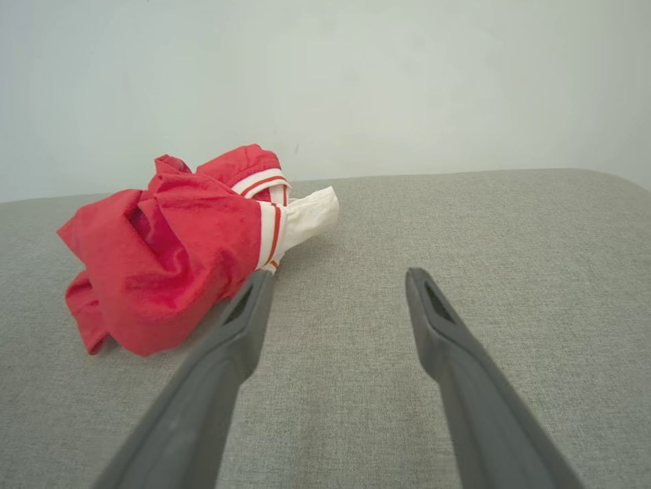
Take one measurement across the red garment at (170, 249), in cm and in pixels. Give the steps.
Actual span ≈ 17.4 cm
Opposite edges: (72, 313), (282, 177)
Apparent span = sqrt((282 - 72)^2 + (313 - 177)^2) = 250 px
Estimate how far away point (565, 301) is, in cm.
23.3
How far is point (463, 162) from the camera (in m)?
0.590
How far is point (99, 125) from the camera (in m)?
0.584
